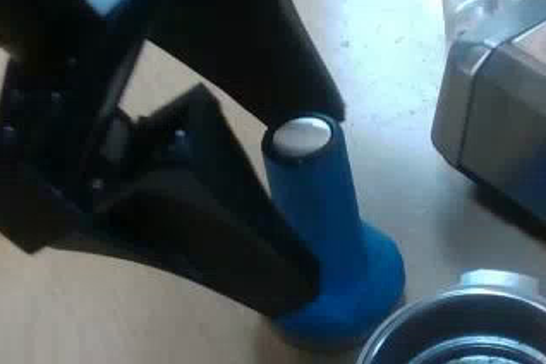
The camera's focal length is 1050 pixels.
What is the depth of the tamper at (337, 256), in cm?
33.8
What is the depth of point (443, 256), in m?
0.36
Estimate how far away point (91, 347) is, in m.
0.36
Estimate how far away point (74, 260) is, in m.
0.39
